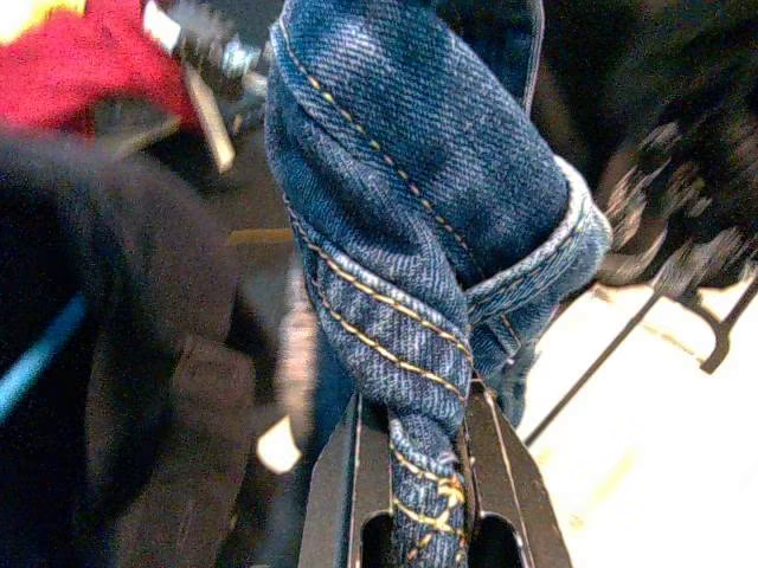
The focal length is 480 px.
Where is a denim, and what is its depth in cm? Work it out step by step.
Position in the image: (445, 233)
Edge pixels: (312, 302), (600, 214)
Span in pixels = √((600 - 312)² + (302 - 214)²) = 301 px
Actual span ≈ 5.6 cm
Distance = focal length × actual span / span in pixels = 480 × 5.6 / 301 = 8.9 cm
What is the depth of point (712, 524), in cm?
78.4
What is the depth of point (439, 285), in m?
0.076
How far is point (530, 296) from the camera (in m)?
0.091
